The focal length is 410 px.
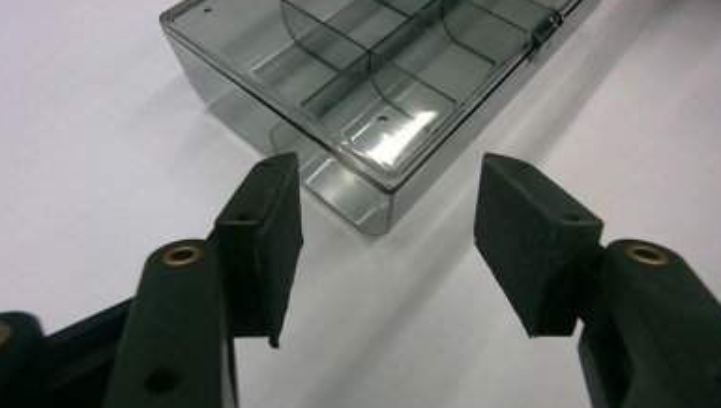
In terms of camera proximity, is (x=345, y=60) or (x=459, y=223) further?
(x=345, y=60)

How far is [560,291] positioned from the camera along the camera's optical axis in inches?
3.14

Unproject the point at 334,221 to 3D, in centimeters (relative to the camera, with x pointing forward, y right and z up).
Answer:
(17.4, -1.1, -0.8)

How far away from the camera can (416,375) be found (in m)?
0.144

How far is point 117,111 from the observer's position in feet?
0.677

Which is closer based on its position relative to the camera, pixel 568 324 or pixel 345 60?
pixel 568 324

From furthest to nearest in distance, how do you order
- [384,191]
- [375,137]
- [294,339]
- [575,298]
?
[375,137] → [294,339] → [384,191] → [575,298]

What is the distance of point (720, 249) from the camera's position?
164mm

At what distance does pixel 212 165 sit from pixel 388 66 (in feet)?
0.312

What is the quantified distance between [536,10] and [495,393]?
0.213 meters

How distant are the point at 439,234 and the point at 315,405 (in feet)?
0.264

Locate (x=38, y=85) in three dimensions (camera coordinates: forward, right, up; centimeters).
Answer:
(21.6, -17.2, 6.4)

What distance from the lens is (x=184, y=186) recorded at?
18.4cm

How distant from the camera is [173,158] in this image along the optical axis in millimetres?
192

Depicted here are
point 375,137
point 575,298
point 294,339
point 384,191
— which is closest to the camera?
point 575,298

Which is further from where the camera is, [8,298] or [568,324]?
[8,298]

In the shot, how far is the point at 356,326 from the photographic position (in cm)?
15.2

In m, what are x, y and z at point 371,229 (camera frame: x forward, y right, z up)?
(0.163, 0.005, -0.010)

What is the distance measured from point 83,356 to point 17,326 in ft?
0.034

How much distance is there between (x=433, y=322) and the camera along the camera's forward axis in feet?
0.500

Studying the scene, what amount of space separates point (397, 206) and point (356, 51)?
9.2 centimetres

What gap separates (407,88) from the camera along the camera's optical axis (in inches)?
8.15

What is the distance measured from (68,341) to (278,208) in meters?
0.041
